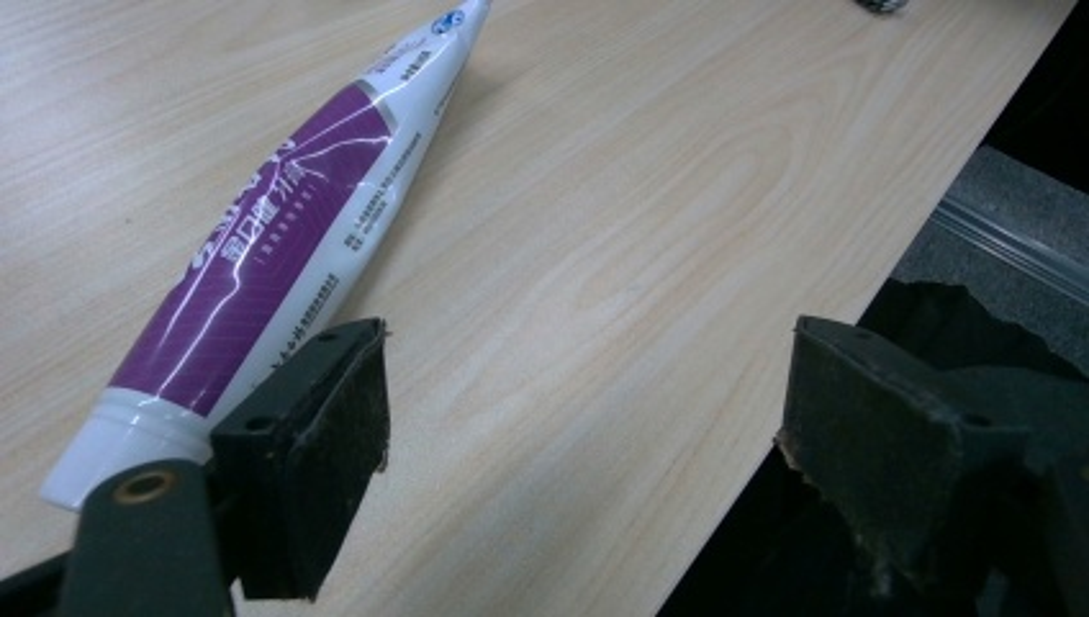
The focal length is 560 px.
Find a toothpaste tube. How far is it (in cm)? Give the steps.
Pixel: (281, 258)
Edge pixels: (224, 219), (338, 302)
Size in pixels = √((338 − 224)² + (302 − 219)²) = 141 px
Real size ≈ 3.4 cm
Depth = focal length × real size / size in pixels = 560 × 3.4 / 141 = 13.5 cm
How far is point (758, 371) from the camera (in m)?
0.162
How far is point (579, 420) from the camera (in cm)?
14.8
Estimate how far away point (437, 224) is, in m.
0.180
